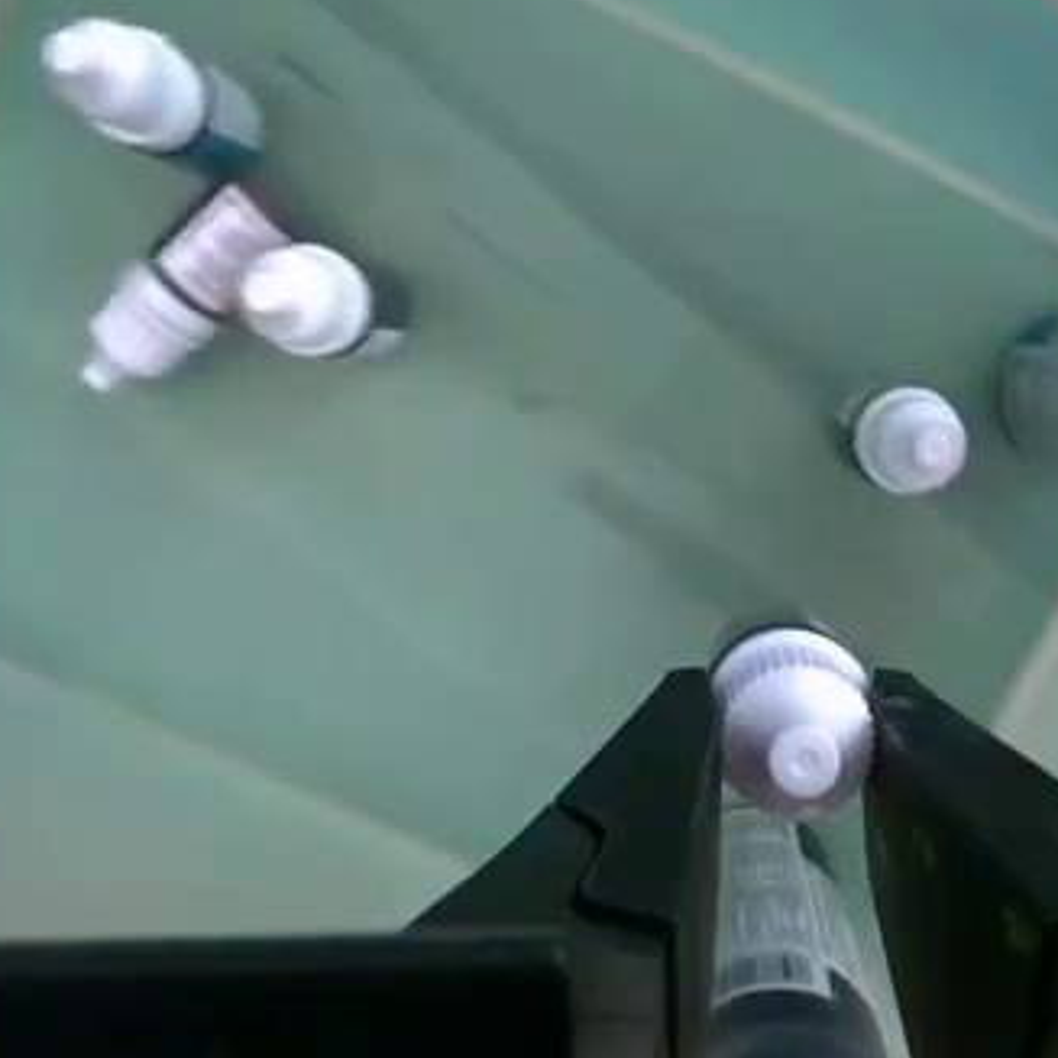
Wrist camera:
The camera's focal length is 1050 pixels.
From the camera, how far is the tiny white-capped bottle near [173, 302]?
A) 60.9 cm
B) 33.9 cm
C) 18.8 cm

C

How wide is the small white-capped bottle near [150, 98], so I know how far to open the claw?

1.8 cm

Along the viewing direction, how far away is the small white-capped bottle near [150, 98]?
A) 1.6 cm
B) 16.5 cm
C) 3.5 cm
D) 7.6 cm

B

